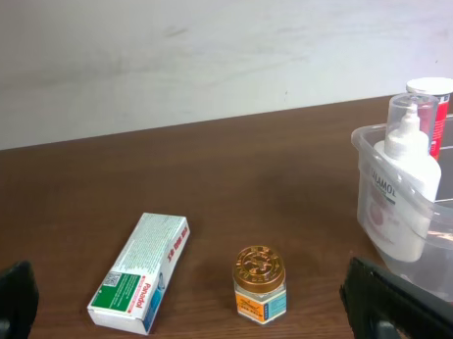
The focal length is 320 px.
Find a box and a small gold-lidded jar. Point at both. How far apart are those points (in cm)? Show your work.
Box: pixel (124, 306), depth ~ 25.1 cm
Small gold-lidded jar: pixel (258, 268), depth ~ 23.8 cm
Gap in the image plane ~ 10.9 cm
Depth gap = 25.1 - 23.8 = 1.3 cm
Straight-line distance = sqrt(gap in the image plane**2 + depth gap**2) = sqrt(10.9**2 + 1.3**2) = 11.0 cm
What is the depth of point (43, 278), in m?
0.331
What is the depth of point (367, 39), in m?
0.547
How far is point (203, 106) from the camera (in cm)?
61.2
